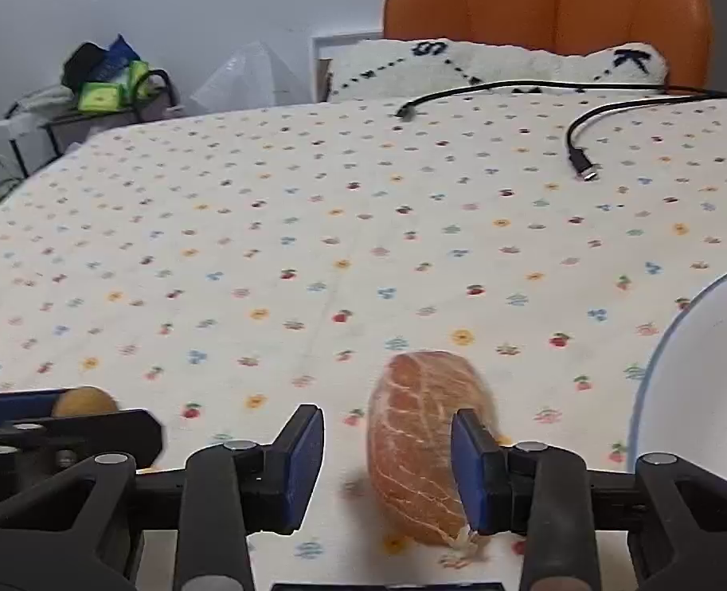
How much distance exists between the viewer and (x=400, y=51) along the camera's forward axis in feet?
2.519

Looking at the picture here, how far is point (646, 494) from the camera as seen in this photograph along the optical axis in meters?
0.077

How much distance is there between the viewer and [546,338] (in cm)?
21.6

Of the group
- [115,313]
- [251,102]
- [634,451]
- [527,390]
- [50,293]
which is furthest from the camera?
[251,102]

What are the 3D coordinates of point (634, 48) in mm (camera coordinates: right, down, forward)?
(323, -296, 620)

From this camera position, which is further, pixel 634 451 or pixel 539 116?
pixel 539 116

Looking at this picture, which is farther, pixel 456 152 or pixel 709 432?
pixel 456 152

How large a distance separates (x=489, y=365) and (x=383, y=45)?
69.4cm

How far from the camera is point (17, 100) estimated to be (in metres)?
1.768

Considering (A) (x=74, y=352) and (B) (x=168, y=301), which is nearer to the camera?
(A) (x=74, y=352)

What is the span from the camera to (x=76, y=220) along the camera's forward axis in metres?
0.370

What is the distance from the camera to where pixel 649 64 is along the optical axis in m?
0.605

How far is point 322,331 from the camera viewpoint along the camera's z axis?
0.241 m

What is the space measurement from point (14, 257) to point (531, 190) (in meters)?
0.322

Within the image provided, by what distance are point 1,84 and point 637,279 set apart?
7.960 ft

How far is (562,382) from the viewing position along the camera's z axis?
0.198m

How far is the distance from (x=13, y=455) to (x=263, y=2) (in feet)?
5.637

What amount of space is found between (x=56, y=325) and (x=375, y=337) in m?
0.165

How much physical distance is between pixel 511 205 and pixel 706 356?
15.9cm

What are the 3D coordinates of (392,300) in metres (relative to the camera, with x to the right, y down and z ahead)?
(0.012, 0.002, 0.249)

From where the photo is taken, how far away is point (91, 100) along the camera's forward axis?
162.4 cm

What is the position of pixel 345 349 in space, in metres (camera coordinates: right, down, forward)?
(-0.007, 0.021, 0.230)

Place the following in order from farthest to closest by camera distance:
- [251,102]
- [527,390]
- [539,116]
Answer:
[251,102], [539,116], [527,390]
